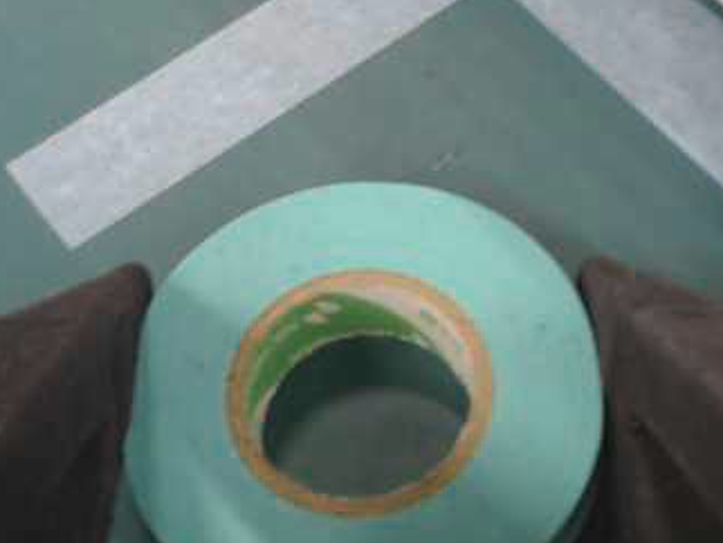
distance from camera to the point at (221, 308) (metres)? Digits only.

0.165

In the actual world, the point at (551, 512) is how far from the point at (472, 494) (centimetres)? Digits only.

0.8

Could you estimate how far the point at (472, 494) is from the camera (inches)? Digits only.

5.9

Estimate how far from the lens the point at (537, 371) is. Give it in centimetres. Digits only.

15.6

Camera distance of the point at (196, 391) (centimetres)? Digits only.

16.0

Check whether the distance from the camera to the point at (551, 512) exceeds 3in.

yes

